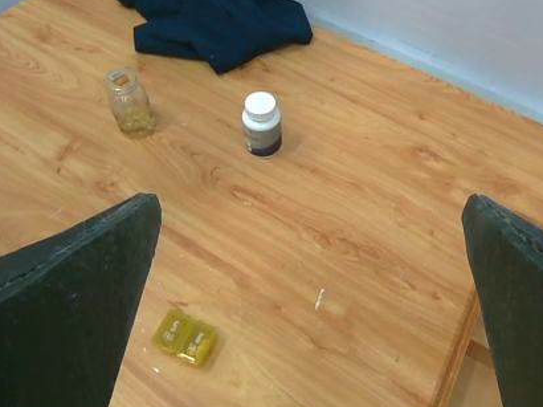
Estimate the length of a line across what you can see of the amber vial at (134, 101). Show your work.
Actual size: about 4.9 cm
Endpoints: (111, 109), (147, 97)
Size in pixels = sqrt((147 - 111)^2 + (109 - 97)^2) = 38 px
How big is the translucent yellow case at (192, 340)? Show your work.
Actual size: about 6.1 cm
Endpoints: (160, 325), (212, 350)
Size in pixels = sqrt((212 - 160)^2 + (350 - 325)^2) = 58 px
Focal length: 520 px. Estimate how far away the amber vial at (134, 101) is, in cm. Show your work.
Distance = focal length * actual size / size in pixels = 520 * 4.9 / 38 = 67.1 cm
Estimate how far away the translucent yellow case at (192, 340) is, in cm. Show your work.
Distance = focal length * actual size / size in pixels = 520 * 6.1 / 58 = 54.7 cm
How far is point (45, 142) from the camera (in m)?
0.706
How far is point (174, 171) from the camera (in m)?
0.687
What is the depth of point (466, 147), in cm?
73.8
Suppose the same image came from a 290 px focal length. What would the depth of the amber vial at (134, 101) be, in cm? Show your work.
Distance = focal length * actual size / size in pixels = 290 * 4.9 / 38 = 37.4 cm
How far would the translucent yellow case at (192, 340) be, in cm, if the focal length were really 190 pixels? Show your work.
Distance = focal length * actual size / size in pixels = 190 * 6.1 / 58 = 20.0 cm
